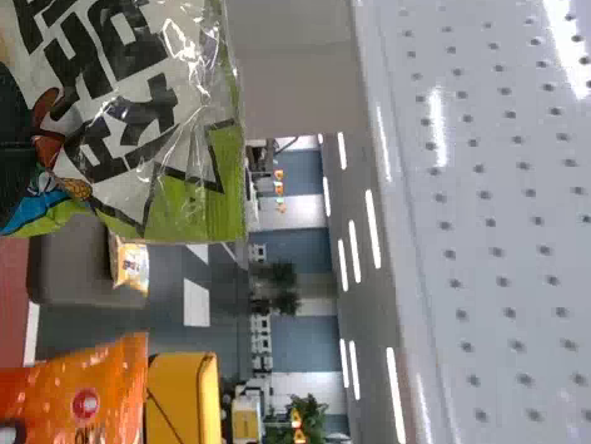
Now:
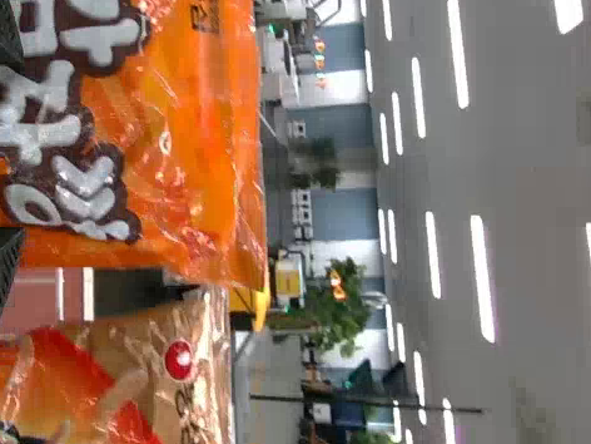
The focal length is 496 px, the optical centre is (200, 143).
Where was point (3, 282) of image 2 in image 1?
on the gripper
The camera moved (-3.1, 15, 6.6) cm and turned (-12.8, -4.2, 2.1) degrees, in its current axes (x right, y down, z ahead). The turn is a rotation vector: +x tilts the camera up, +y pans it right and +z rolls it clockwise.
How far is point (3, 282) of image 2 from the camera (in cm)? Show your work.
Match in image 1: it moves with the camera, so can't triangulate
Depth ≈ 14.8 cm
